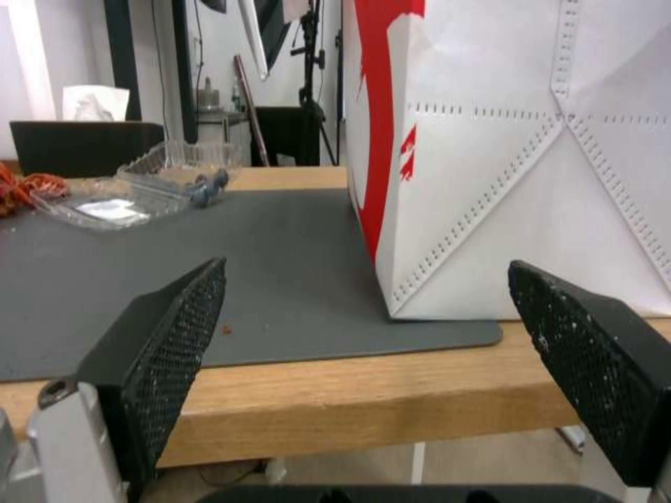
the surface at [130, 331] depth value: 8 cm
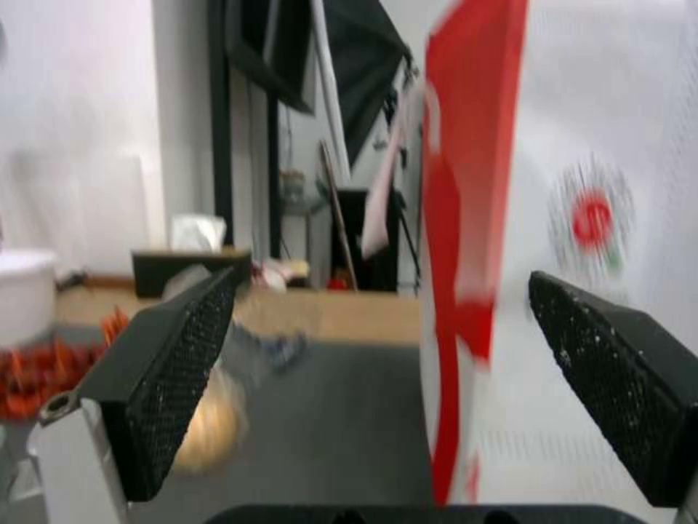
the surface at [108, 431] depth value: 7 cm
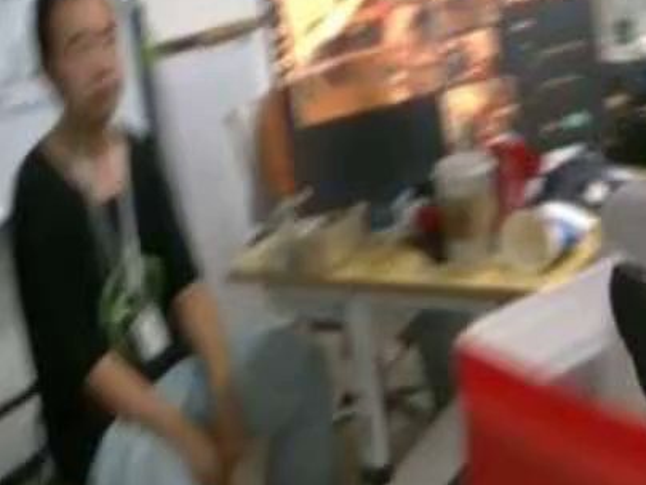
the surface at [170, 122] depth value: 293 cm
